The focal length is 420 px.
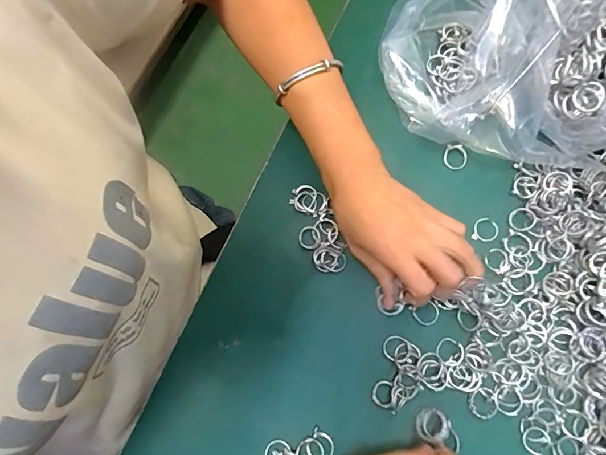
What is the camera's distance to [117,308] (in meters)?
0.238

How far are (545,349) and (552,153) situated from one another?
6.60 inches

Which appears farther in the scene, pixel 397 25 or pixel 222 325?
pixel 397 25

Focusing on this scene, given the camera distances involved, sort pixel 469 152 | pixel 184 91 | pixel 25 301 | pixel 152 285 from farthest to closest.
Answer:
pixel 184 91 → pixel 469 152 → pixel 152 285 → pixel 25 301

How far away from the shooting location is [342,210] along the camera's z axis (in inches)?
13.28

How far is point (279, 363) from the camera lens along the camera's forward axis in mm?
349

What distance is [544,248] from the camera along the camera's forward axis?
1.190ft

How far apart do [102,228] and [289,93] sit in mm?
187

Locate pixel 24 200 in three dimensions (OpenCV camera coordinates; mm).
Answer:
(-127, -12, 190)

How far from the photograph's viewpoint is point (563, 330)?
0.343 metres

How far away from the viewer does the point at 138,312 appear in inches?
10.55

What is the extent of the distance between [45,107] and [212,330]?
0.710ft

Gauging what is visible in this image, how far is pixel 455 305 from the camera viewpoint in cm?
34.6

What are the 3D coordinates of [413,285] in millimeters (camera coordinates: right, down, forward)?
(81, 42, 304)

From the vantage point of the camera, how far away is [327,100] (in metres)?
0.337

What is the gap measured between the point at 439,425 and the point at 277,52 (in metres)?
0.323

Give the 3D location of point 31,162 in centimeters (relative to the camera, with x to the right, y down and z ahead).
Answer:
(-12.5, -3.0, 19.3)

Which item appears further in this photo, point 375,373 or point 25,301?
point 375,373

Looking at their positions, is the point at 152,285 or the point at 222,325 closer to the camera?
the point at 152,285

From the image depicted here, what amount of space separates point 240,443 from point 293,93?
283 mm

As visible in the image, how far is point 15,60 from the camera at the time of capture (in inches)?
7.73

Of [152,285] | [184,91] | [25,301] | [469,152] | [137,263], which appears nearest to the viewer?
[25,301]

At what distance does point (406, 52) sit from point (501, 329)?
0.272m
